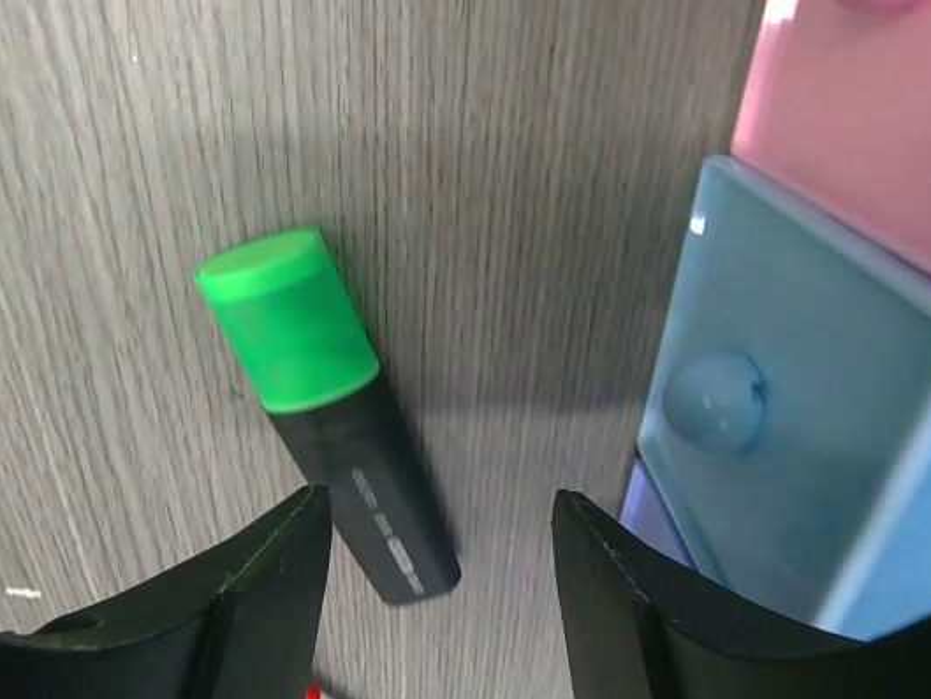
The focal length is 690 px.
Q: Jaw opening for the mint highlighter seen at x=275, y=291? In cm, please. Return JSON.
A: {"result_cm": 2.5}
